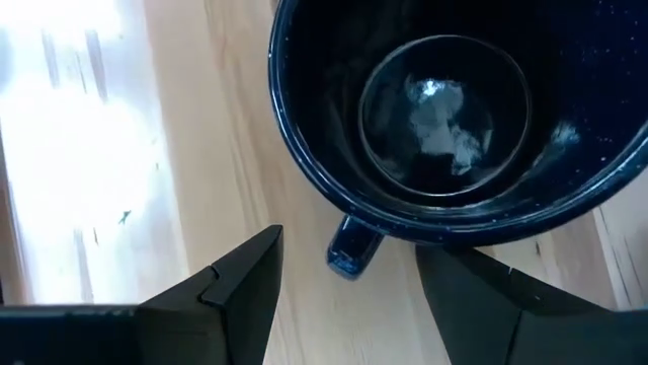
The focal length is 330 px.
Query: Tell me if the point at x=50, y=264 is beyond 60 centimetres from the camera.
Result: no
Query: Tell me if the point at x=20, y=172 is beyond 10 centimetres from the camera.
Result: yes
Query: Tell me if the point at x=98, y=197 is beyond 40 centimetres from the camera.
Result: no
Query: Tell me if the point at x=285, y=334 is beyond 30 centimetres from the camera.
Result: no
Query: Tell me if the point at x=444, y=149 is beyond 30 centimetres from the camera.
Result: no
